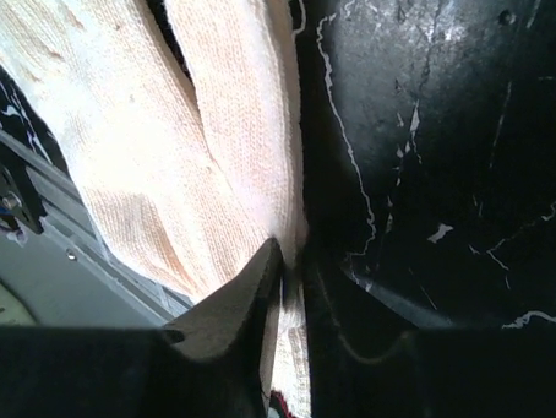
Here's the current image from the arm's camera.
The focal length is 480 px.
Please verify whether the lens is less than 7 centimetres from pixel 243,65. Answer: no
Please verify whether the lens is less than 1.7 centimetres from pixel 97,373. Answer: no
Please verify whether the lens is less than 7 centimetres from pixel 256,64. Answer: no
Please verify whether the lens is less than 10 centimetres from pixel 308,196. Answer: no
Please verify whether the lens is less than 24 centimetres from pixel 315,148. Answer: yes
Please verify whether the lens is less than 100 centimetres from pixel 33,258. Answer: yes
